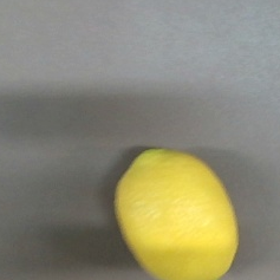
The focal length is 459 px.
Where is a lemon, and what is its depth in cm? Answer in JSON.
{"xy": [178, 216], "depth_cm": 24.2}
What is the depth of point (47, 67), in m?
0.28
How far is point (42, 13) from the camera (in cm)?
26.9
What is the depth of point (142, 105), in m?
0.28
